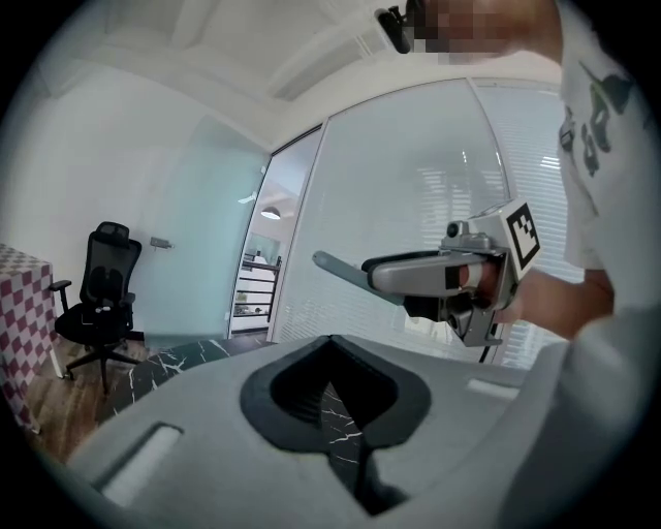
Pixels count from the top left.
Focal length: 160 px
Q: Give me the difference in range between the surface at 222,340 and the knife at 340,272, the first being farther. In cm, please. Format: JSON
A: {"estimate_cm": 42.5}
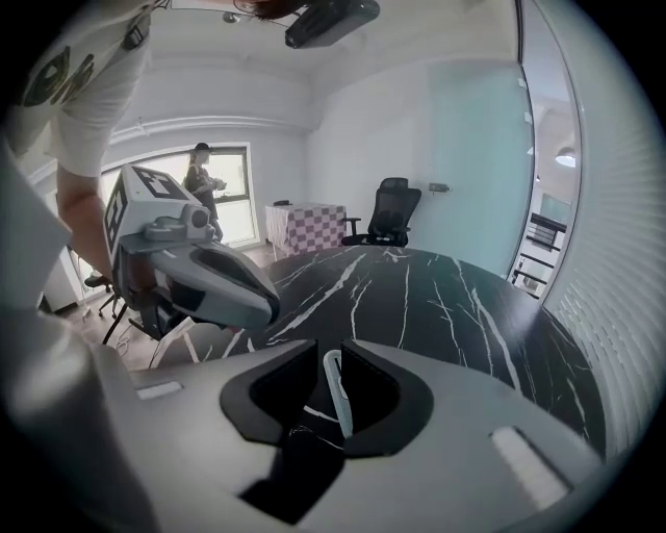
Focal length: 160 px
Q: Give me the difference in range between the surface at 264,132 and the black office chair at 394,208, the first being farther. In cm, please. Format: JSON
A: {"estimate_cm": 51.8}
